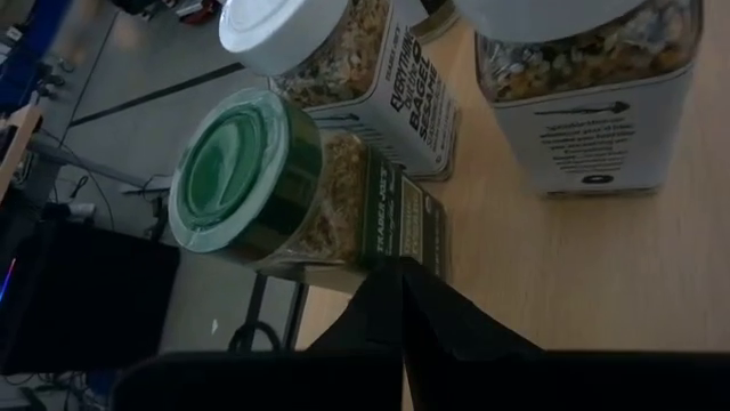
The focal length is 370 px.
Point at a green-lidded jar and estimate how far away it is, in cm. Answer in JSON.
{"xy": [292, 201], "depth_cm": 8.9}
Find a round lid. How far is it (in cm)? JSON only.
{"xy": [272, 30], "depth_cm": 9.6}
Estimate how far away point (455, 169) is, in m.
0.17
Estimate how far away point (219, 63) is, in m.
2.44
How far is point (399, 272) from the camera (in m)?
0.09
